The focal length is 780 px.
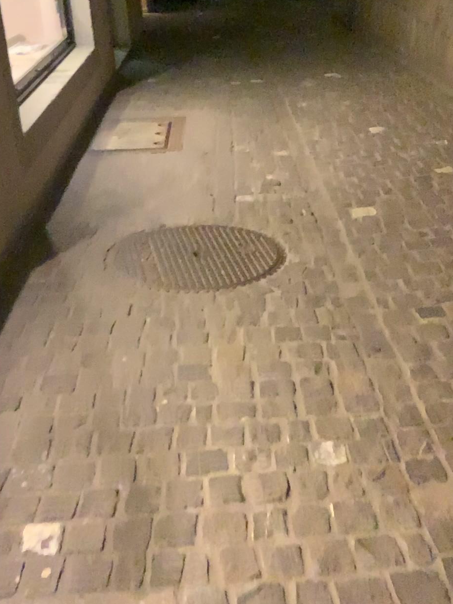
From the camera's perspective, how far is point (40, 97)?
170 inches

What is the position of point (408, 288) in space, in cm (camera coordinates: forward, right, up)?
(286, 67, 5)

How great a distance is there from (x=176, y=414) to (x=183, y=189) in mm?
1965

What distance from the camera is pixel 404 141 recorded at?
4550mm

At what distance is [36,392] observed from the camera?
241 cm

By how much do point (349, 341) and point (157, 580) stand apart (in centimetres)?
112

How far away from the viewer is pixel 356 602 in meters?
1.64

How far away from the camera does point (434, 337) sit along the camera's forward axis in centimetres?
255

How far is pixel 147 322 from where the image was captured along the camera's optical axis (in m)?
2.75

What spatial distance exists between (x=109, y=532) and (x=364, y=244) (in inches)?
71.6

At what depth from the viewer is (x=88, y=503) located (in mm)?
1960

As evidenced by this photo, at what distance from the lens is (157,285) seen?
300 cm

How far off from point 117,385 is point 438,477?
1.00 metres

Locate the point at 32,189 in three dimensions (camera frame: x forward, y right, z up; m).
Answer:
(3.68, -0.91, 0.53)

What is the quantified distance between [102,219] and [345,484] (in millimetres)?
2098

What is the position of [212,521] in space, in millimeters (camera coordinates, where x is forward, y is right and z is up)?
(1882, -31, -524)

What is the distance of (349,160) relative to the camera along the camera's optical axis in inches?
170
